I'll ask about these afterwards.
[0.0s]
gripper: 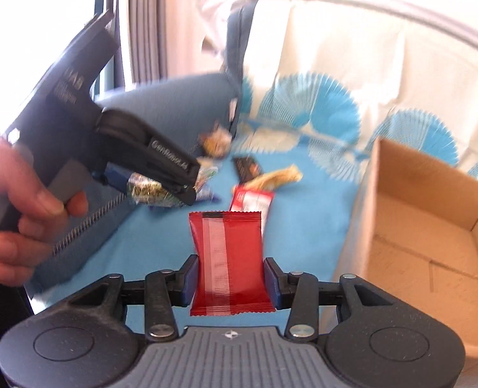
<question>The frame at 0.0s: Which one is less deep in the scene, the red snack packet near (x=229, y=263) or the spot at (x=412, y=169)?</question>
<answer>red snack packet near (x=229, y=263)</answer>
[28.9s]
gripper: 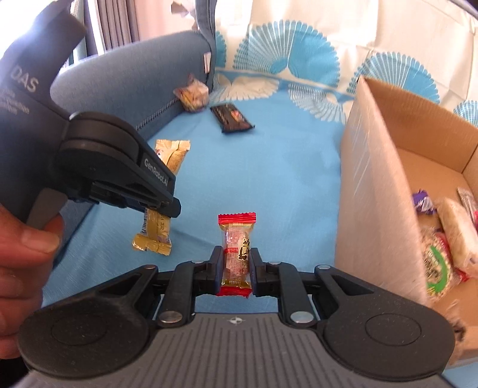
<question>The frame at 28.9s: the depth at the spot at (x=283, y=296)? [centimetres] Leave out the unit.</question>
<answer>6.8</answer>
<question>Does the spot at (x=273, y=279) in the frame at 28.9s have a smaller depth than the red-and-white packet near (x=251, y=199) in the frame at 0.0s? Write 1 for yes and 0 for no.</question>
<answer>1</answer>
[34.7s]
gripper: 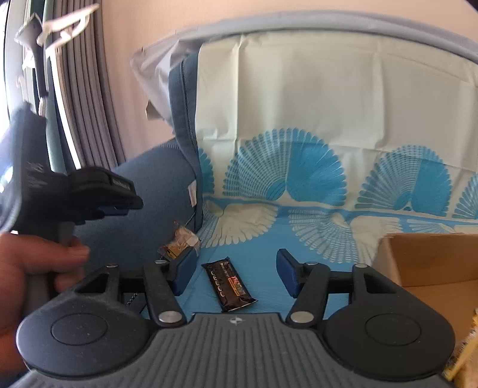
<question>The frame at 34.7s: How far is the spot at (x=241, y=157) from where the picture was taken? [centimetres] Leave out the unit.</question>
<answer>46.8</answer>
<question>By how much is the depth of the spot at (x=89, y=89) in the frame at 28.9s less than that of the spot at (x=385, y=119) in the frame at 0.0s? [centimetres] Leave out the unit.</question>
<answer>26.3</answer>
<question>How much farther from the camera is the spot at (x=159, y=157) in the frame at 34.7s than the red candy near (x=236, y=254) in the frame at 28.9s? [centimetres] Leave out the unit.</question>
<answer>32.6</answer>
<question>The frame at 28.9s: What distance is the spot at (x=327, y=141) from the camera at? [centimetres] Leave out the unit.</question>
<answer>35.8</answer>
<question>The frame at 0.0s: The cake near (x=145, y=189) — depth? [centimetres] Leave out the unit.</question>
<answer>24.0</answer>
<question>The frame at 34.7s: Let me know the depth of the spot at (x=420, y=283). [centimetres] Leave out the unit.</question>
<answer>24.9</answer>
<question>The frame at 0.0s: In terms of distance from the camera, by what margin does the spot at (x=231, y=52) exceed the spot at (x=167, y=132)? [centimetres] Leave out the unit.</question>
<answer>18.5</answer>
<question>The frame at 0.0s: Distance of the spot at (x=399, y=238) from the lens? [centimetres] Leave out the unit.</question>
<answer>30.3</answer>
